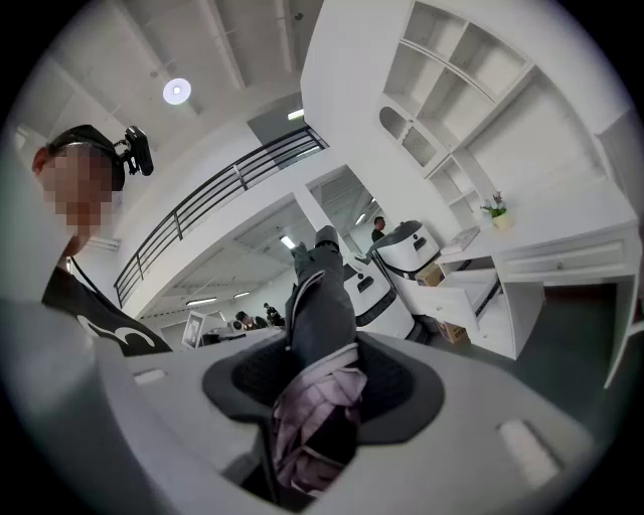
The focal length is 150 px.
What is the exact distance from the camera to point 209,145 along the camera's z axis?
246.5 centimetres

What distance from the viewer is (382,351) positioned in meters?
0.08

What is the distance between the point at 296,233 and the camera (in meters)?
4.36

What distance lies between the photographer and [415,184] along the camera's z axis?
4.427 feet

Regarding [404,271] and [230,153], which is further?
[230,153]

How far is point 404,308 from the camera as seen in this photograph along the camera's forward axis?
1278 millimetres

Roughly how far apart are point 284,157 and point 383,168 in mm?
1966

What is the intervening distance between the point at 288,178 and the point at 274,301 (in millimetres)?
4333

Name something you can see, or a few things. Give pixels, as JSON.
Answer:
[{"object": "umbrella", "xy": [322, 303]}]

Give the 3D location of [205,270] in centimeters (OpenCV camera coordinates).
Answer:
(-267.4, 31.9, 294.3)

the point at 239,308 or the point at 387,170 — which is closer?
the point at 387,170

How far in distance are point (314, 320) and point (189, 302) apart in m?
4.97

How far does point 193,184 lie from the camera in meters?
2.35

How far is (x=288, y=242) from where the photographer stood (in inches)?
149.32

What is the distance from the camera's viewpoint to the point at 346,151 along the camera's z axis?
81.21 inches

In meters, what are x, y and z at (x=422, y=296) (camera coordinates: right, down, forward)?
(0.570, 0.234, 0.782)

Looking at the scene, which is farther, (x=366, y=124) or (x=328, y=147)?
(x=328, y=147)

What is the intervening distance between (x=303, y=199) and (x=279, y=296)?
405.6 centimetres
